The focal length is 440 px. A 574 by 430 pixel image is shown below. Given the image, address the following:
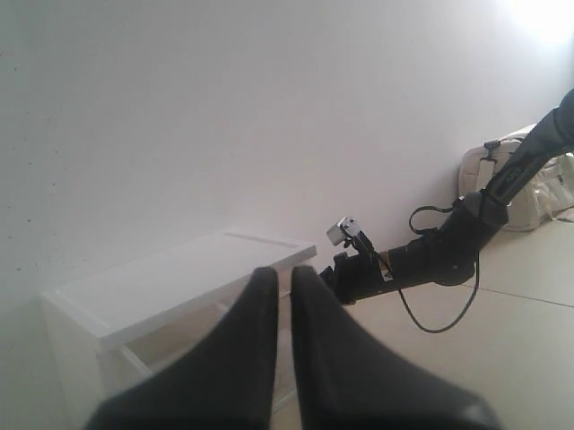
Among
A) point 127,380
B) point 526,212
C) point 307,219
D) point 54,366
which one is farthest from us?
point 526,212

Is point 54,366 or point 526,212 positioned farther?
point 526,212

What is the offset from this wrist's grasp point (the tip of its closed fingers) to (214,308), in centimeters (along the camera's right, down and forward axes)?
(-9.7, 12.3, 48.2)

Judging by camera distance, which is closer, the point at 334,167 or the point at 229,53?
the point at 229,53

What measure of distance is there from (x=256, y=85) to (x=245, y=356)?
0.854m

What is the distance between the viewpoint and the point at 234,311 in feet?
0.293

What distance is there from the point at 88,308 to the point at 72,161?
227 mm

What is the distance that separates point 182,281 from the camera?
624 millimetres

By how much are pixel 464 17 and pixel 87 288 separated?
52.32 inches

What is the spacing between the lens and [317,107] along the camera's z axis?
100.3cm

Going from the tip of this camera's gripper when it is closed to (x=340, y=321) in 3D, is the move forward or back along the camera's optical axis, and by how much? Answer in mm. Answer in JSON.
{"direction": "back", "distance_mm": 36}

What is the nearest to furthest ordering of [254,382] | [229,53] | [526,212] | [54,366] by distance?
[254,382], [54,366], [229,53], [526,212]

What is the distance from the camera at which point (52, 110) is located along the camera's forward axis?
0.646 metres

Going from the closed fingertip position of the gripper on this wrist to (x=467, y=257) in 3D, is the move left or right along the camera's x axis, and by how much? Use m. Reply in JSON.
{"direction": "right", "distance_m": 0.232}

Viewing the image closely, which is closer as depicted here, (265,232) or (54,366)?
(54,366)

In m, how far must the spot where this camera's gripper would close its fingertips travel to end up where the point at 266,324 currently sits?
0.038

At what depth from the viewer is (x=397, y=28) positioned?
118.1cm

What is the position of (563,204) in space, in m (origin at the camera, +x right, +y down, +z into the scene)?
(0.861, 0.030, 1.379)

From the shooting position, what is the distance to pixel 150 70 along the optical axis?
0.739m

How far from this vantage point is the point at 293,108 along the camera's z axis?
0.956 meters

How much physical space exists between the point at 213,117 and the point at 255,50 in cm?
16.9

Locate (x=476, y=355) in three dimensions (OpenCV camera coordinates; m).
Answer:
(0.315, 0.264, 0.735)

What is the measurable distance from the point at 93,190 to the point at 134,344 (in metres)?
0.272

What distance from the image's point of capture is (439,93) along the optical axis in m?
1.340

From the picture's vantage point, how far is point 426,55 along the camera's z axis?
127.8 centimetres

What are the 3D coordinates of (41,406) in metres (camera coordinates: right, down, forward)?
(-0.362, 0.314, 0.661)

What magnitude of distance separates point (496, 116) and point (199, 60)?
1.215 meters
